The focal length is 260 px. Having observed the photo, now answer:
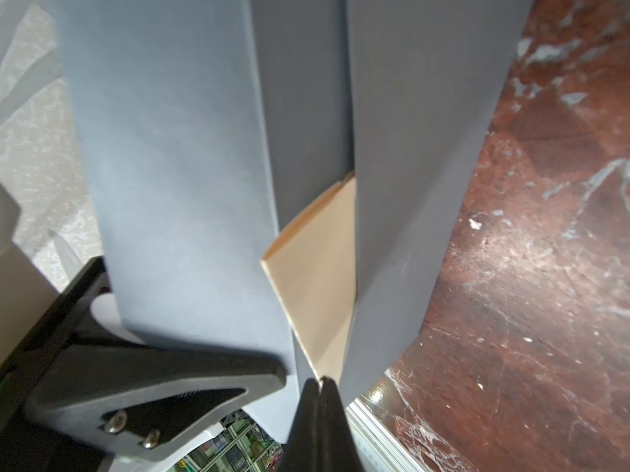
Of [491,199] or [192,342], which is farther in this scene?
[491,199]

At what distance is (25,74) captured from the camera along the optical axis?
368 mm

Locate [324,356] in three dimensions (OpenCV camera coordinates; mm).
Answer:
(4, 45, 105)

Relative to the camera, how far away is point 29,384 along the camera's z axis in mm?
92

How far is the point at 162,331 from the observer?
0.094 metres

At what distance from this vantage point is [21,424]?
8.6cm

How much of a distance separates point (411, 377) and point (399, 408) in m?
0.063

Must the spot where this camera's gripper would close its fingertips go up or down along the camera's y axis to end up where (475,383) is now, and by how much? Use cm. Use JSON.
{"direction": "down", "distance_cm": 4.5}

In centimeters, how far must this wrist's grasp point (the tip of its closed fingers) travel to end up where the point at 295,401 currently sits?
3.1

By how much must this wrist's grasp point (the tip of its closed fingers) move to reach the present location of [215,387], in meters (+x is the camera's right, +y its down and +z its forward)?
(-0.039, 0.002, 0.006)

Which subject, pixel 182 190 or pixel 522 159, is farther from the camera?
pixel 522 159

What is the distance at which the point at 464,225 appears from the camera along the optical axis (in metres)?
0.145

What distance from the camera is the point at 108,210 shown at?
6.1 cm

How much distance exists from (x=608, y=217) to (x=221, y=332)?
149mm

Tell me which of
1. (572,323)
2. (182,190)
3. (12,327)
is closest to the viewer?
(182,190)

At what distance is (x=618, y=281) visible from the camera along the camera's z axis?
0.105 m

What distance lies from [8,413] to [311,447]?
9.9cm

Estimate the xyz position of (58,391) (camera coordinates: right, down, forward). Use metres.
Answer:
(-0.085, 0.048, 0.089)

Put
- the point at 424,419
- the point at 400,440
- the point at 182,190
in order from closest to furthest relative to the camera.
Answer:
the point at 182,190
the point at 424,419
the point at 400,440

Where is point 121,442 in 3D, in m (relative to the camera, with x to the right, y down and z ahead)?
(-0.077, 0.076, 0.105)

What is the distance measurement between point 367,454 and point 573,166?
0.445m

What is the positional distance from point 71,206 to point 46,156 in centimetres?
7.9

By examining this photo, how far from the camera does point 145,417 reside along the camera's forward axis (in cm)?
11.1

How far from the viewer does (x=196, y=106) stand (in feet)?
0.160

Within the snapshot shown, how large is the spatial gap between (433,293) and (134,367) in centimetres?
16.8

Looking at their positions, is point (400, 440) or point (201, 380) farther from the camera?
point (400, 440)

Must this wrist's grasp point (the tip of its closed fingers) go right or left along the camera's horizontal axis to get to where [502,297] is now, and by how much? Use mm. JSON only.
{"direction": "right", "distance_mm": 101}
